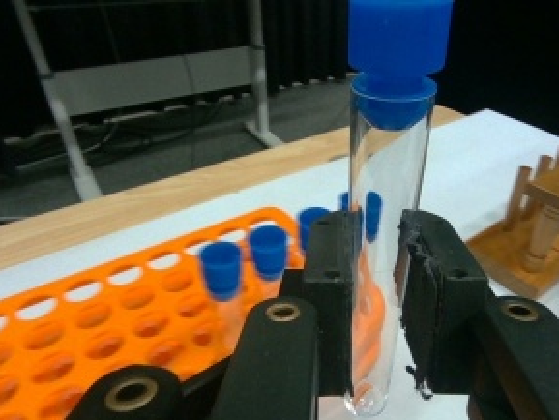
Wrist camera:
### Can you estimate how far the orange rack at x=24, y=351 is from the blue cap at x=265, y=237?
135 millimetres

### Determine the physical width of the blue cap at x=265, y=237.
14 millimetres

### What's the physical length of the blue cap at x=265, y=237?
22 millimetres

### Say the depth of the orange rack at x=24, y=351.
197 millimetres

### Find the distance between the blue cap at x=265, y=237 and the camera.
167 millimetres

